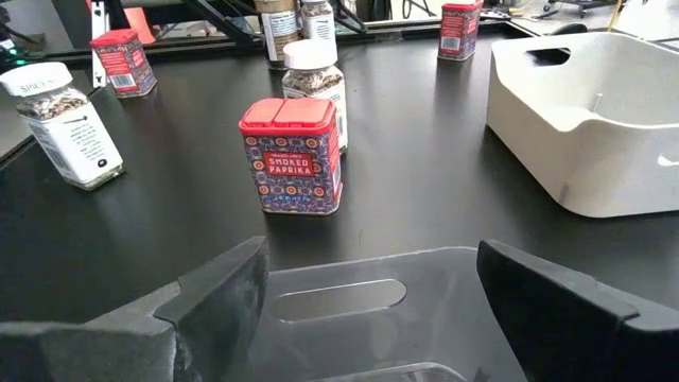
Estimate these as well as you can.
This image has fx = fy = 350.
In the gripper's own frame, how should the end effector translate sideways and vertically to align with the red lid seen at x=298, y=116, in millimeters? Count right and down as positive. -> [-42, -20]
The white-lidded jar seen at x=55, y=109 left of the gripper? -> yes
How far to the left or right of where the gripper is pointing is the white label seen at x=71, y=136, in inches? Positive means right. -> -10
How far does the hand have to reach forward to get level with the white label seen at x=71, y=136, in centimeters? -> 22
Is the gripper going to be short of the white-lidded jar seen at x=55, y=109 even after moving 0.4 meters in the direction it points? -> no
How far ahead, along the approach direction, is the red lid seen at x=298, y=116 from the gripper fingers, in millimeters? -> 160
